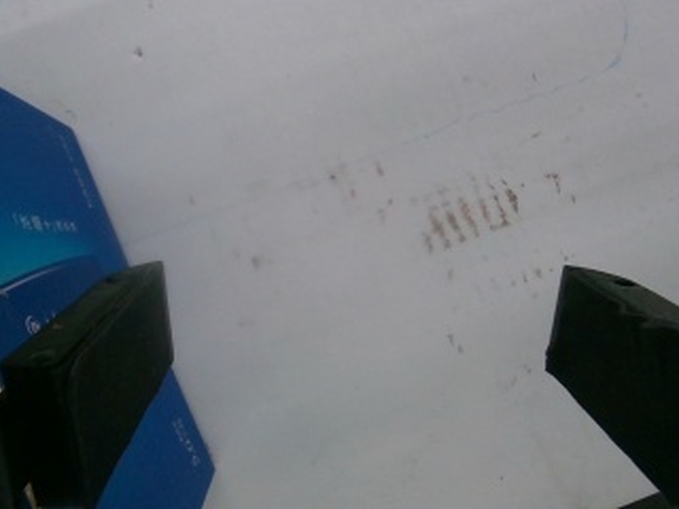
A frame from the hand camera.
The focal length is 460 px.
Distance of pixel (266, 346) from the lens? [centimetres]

about 30.9 centimetres

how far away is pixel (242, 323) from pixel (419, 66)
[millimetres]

about 210 millimetres

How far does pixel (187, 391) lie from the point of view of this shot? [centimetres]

about 30.4 centimetres

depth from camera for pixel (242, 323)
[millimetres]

about 307 millimetres

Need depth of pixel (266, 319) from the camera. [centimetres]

about 30.9 centimetres

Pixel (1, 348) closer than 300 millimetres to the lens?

yes

